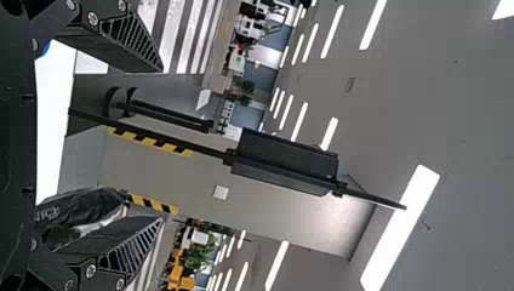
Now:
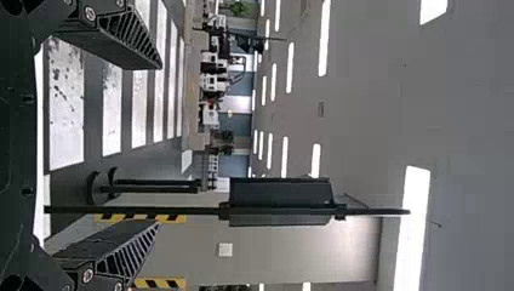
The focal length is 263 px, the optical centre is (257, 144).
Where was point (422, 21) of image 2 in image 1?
[495, 16]
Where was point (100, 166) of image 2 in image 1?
[121, 82]
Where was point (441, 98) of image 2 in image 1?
[481, 107]
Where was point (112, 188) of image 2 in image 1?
[127, 106]
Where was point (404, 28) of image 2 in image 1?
[471, 19]
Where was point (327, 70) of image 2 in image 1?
[370, 46]
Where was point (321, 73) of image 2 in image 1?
[363, 47]
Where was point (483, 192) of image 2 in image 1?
[485, 209]
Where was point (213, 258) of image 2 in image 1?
[208, 197]
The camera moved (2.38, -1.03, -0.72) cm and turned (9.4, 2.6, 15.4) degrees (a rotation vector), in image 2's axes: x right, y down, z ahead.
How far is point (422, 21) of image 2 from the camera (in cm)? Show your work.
In image 1: (495, 16)
Lens distortion: small
With the camera's turn undone = (495, 16) rotated by (-9.4, -2.6, -15.4) degrees = (426, 19)
Shift in x = 426 - 422 = 4 px, too small to triangulate
Estimated depth: about 211.2 cm
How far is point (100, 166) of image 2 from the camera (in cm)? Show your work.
In image 1: (121, 82)
Lens distortion: small
With the camera's turn undone = (121, 82) rotated by (-9.4, -2.6, -15.4) degrees = (102, 165)
Shift in x = 102 - 100 = 2 px, too small to triangulate
Estimated depth: about 228.9 cm
